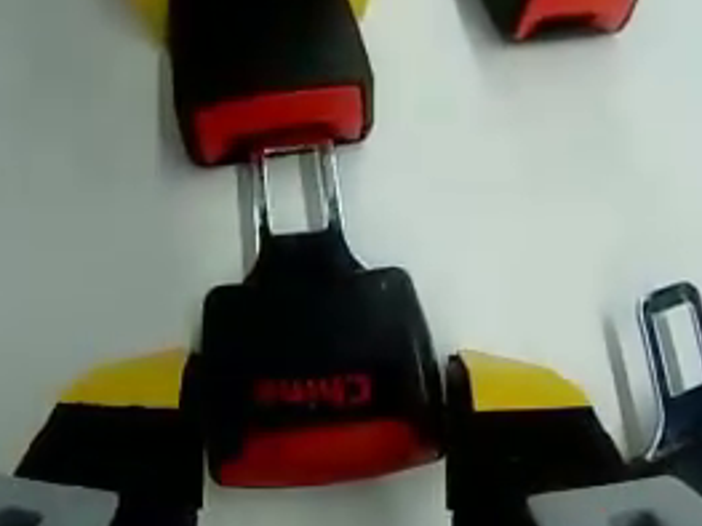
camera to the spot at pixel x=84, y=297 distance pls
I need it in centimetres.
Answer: Roughly 14.1 centimetres.
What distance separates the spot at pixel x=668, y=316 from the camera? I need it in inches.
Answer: Roughly 5.7 inches.
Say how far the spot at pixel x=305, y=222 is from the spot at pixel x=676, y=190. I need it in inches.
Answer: Roughly 4.8 inches.
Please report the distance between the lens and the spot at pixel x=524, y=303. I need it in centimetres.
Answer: Roughly 15.1 centimetres.
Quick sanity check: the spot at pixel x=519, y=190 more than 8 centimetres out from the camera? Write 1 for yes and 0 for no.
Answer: 1
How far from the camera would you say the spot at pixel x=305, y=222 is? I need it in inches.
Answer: Roughly 5.9 inches.
